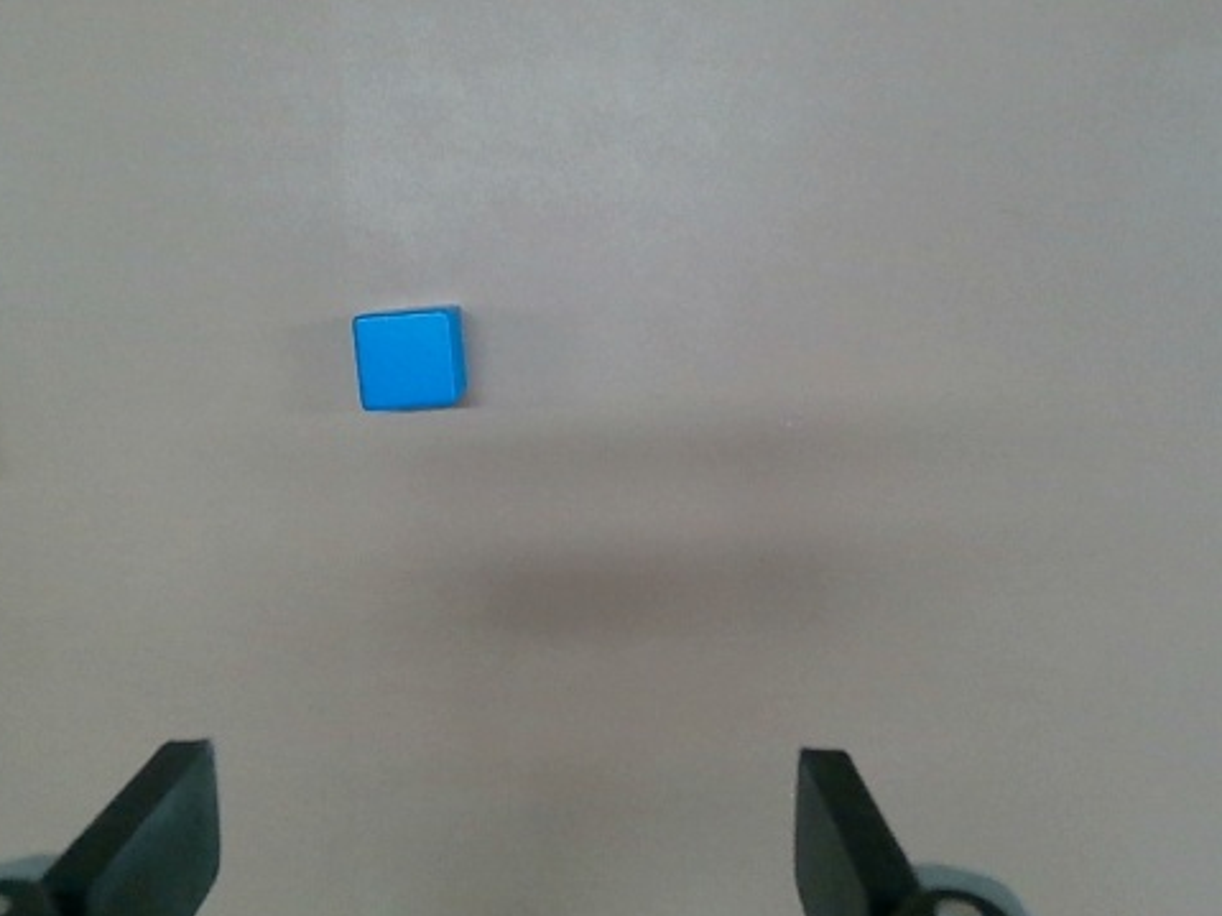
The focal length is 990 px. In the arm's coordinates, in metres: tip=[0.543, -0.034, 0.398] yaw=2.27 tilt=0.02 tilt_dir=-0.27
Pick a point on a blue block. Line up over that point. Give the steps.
Blue block: at (412, 353)
Spot straight below the gripper: (567, 424)
Gap right in the picture ≈ -0.078 m
Gap up in the picture ≈ 0.045 m
Picture right, in the arm's axes = (cos(yaw), sin(yaw)) = (cos(2.27), sin(2.27)) = (-0.644, 0.765)
Picture up, in the arm's axes = (-sin(yaw), cos(yaw)) = (-0.765, -0.644)
Move = gap right · picture right + gap up · picture up = -0.078 · (-0.644, 0.765) + 0.045 · (-0.765, -0.644) = (0.016, -0.089) m
New position = tip + move = (0.543, -0.034) + (0.016, -0.089) = (0.559, -0.123) m
Distance to move = √(0.016² + (-0.089)²) = 0.090 m
Lined up to begin with (within 0.02 m)? 0.090 ≥ 0.02, so no
